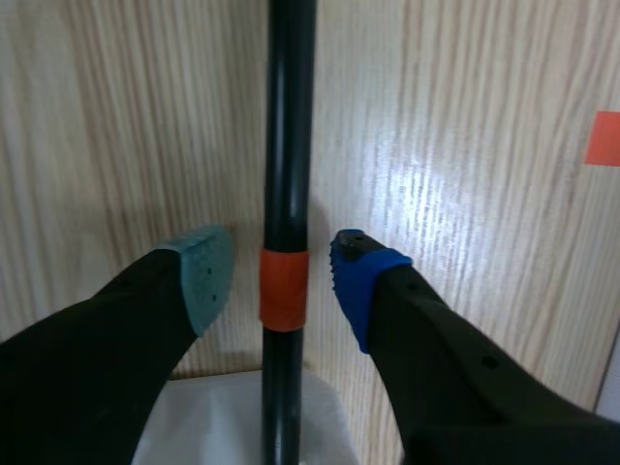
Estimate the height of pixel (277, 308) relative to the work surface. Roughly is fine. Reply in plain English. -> Measured up from the work surface, pixel (277, 308) is at 4 cm.
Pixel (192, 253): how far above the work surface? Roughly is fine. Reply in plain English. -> Relative to the work surface, the height of pixel (192, 253) is 3 cm.
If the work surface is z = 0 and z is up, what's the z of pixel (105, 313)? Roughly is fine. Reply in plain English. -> Measured up from the work surface, pixel (105, 313) is at 6 cm.
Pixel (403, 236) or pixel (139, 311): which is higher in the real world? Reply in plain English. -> The one that's higher is pixel (139, 311).
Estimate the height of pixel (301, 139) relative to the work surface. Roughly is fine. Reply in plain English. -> Measured up from the work surface, pixel (301, 139) is at 3 cm.
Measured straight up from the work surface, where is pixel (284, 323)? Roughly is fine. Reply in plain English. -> Measured up from the work surface, pixel (284, 323) is at 4 cm.
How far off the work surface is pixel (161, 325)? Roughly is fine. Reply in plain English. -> Measured up from the work surface, pixel (161, 325) is at 5 cm.
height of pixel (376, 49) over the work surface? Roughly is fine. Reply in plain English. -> Pixel (376, 49) is 0 cm above the work surface.
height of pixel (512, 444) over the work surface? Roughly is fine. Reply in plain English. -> Relative to the work surface, the height of pixel (512, 444) is 9 cm.
